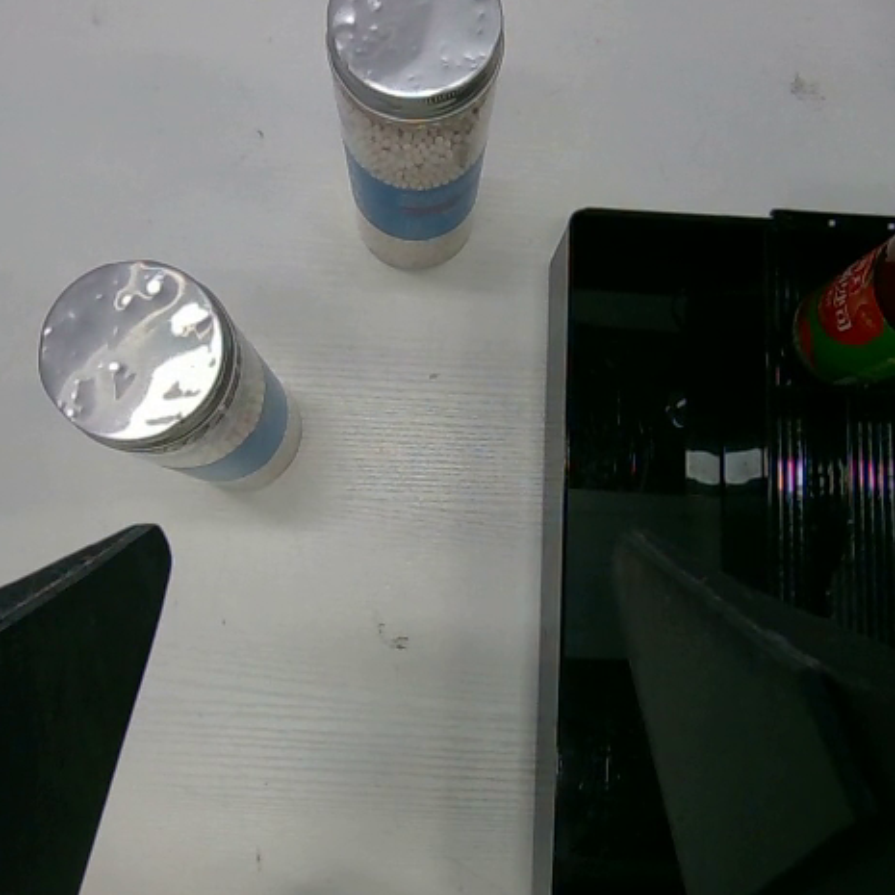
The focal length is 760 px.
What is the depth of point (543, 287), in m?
0.380
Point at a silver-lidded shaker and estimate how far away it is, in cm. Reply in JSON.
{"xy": [414, 49], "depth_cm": 23.6}
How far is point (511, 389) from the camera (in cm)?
37.3
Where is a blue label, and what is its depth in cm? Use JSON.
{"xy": [401, 212], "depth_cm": 31.5}
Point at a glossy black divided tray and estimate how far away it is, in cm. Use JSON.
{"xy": [880, 507], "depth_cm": 35.7}
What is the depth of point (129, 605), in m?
0.131
